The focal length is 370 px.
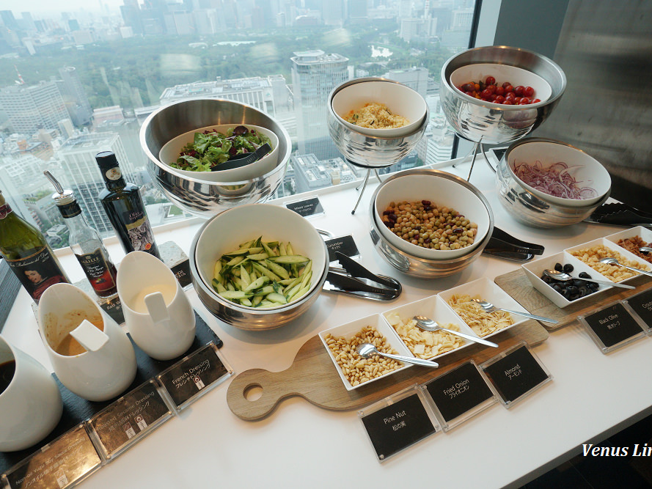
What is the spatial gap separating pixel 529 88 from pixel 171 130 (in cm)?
122

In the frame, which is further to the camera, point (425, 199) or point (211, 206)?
point (425, 199)

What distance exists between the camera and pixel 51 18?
3.38 ft

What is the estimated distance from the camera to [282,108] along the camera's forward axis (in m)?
1.48

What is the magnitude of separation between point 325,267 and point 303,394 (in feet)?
0.93

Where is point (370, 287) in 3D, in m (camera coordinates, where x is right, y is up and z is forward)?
(0.12, -0.12, 1.04)

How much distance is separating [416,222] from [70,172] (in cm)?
113

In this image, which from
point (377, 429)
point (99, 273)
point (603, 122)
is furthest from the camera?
point (603, 122)

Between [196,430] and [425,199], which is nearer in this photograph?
[196,430]

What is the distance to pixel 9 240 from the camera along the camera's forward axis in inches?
33.1

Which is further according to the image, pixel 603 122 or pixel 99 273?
pixel 603 122

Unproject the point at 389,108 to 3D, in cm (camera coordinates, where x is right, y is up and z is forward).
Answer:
(22, 48, 133)

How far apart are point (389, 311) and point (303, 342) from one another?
23cm

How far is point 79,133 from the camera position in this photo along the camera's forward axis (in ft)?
3.95

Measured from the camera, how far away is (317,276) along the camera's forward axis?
2.92 ft

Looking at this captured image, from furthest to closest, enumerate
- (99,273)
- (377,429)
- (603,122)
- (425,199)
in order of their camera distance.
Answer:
(603,122) → (425,199) → (99,273) → (377,429)

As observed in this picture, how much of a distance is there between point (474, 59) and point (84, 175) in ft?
4.73

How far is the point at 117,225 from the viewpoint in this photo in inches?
36.5

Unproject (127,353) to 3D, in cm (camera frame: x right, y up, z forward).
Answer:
(-39, -22, 73)

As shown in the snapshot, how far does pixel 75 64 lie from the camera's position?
1106 millimetres

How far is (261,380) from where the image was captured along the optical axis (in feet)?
2.70

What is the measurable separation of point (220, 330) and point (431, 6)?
162 cm

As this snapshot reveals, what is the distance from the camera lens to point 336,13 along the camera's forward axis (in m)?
1.43
